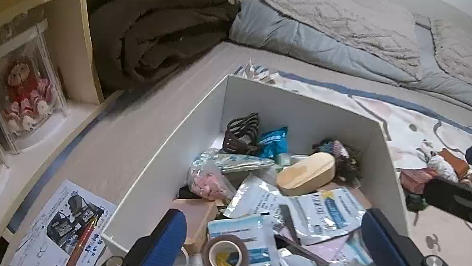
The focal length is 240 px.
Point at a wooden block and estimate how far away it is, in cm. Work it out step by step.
Location: (306, 174)
Opposite edges: (279, 189), (335, 161)
Size in pixels = sqrt((335 - 279)**2 + (189 - 161)**2) = 63 px
Physical size ~ 8.4 cm
Depth = focal length * physical size / size in pixels = 240 * 8.4 / 63 = 32.0 cm
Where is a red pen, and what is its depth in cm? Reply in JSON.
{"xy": [82, 241], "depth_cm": 23.0}
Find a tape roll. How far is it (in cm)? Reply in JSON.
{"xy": [225, 257], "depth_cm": 21.3}
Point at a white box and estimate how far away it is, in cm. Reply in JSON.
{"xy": [155, 168], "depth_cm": 21.5}
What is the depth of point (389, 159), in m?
0.301
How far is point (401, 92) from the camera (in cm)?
79.5
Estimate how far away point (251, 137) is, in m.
0.352
